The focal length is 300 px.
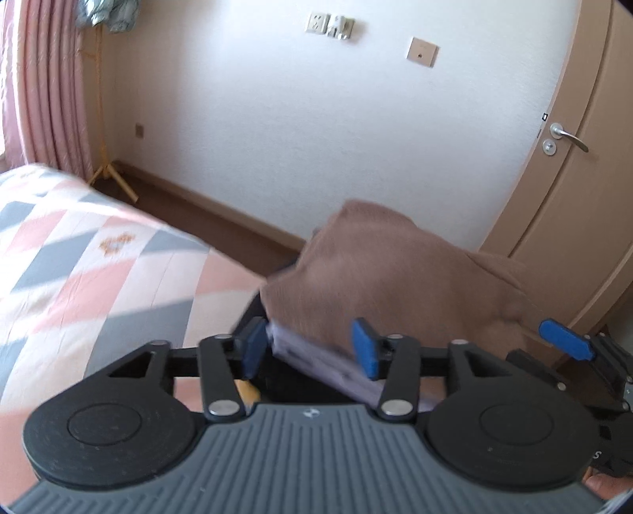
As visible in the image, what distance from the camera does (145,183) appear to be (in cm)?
173.5

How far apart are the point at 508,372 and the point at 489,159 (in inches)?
46.03

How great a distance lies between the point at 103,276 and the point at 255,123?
105.0 cm

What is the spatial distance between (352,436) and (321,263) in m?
0.207

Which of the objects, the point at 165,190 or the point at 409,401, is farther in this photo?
the point at 165,190

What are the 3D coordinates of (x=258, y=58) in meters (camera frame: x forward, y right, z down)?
(1.064, -0.234, -0.848)

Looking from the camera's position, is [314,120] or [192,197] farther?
[192,197]

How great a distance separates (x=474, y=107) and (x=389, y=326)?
41.62 inches

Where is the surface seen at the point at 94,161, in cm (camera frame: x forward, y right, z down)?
(142.5, -136.2, -59.6)

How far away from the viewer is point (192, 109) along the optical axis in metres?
1.314

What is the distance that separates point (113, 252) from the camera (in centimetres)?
47.8

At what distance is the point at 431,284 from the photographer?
0.232 metres

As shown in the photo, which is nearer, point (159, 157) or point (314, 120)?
point (314, 120)

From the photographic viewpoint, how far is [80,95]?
109.2cm

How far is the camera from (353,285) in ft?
0.745

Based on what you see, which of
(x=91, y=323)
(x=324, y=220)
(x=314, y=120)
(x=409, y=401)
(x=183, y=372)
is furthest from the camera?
(x=324, y=220)

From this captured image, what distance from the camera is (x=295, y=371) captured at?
0.241 metres

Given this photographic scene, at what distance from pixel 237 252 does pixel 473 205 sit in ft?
3.744

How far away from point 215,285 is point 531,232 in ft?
3.595

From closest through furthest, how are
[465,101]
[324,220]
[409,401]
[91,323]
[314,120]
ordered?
[409,401], [91,323], [465,101], [314,120], [324,220]

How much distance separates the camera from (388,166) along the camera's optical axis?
1.162 metres

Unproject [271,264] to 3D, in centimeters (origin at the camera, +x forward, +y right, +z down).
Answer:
(150.4, -20.8, 3.9)

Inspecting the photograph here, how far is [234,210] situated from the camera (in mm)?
1594
